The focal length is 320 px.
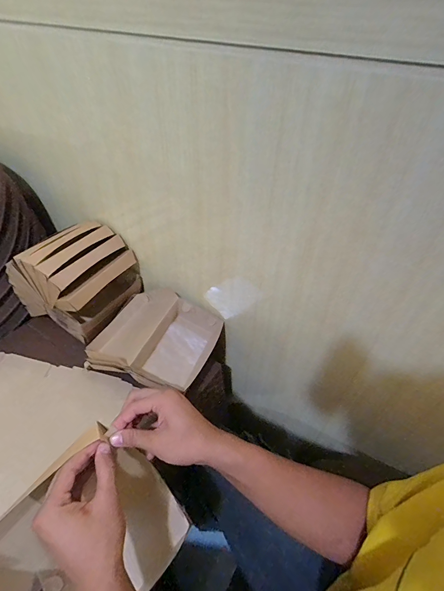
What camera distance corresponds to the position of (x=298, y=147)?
1.284ft

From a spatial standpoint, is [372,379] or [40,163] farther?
[40,163]

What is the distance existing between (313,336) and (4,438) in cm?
56.4

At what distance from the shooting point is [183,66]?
409 millimetres

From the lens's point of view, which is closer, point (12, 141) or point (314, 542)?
point (314, 542)

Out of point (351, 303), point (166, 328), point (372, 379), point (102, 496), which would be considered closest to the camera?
point (102, 496)

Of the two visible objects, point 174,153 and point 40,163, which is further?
point 40,163

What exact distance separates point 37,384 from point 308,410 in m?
0.556

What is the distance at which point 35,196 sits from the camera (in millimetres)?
813

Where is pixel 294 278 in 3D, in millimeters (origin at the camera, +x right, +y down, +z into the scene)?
(116, -27, 501)

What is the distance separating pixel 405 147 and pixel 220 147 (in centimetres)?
23.0

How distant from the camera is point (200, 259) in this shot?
62.4cm

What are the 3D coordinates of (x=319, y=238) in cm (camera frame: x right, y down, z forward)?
(13.5, -7.9, 43.7)

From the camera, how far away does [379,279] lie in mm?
417

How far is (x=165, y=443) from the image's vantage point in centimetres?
36.5

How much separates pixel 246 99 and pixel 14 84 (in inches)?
21.36

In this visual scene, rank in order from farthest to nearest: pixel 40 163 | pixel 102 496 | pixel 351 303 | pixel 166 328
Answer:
pixel 40 163, pixel 166 328, pixel 351 303, pixel 102 496

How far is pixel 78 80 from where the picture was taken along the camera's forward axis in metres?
0.539

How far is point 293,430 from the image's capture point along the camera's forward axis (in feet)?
2.497

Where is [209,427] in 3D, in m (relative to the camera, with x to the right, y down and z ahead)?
(-0.015, 0.161, 0.387)

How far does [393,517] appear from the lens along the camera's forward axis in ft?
1.022

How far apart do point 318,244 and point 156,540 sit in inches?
18.29

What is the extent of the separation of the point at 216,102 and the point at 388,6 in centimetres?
20.5
